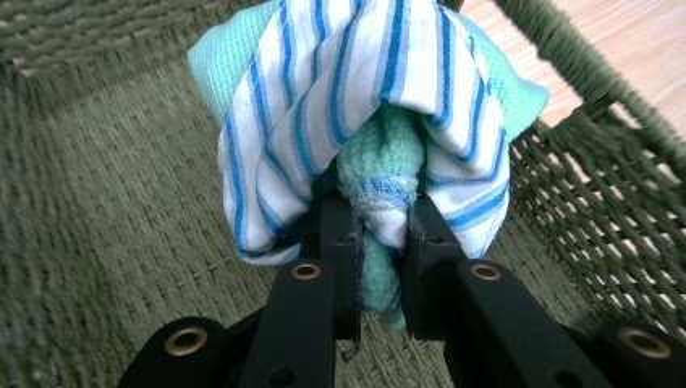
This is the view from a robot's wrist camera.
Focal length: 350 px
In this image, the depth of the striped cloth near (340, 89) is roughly 0.076 meters.
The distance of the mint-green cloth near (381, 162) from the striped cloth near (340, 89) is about 0.022 meters.
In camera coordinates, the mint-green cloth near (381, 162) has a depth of 0.089 meters.
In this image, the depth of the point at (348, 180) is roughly 0.091 meters.
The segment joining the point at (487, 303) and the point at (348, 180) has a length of 0.045 meters.
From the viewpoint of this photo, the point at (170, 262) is 0.218 meters away.
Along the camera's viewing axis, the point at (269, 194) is 0.092 meters out.
